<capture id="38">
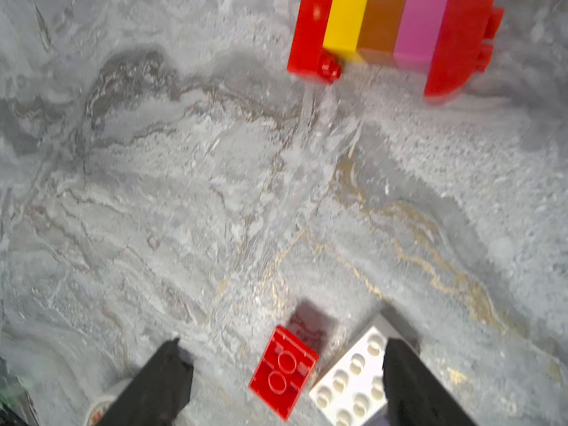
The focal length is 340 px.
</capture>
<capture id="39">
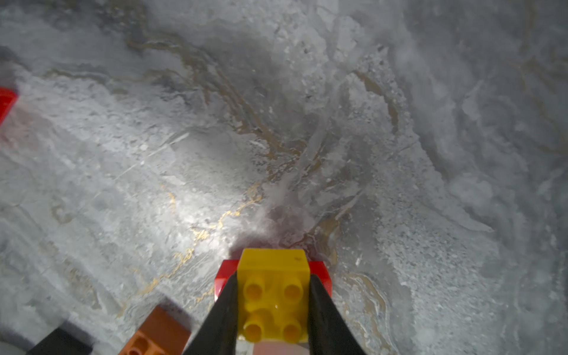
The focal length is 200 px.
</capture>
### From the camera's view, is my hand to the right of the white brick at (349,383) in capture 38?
no

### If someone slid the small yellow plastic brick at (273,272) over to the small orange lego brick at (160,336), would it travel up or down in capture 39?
down

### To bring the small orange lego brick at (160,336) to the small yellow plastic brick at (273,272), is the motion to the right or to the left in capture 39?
right

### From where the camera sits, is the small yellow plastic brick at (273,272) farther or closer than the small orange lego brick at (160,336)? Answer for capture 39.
closer

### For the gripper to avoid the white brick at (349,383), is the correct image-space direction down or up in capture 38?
up

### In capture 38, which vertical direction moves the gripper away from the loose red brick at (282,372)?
up

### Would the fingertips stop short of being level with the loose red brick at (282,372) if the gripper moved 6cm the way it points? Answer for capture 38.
yes

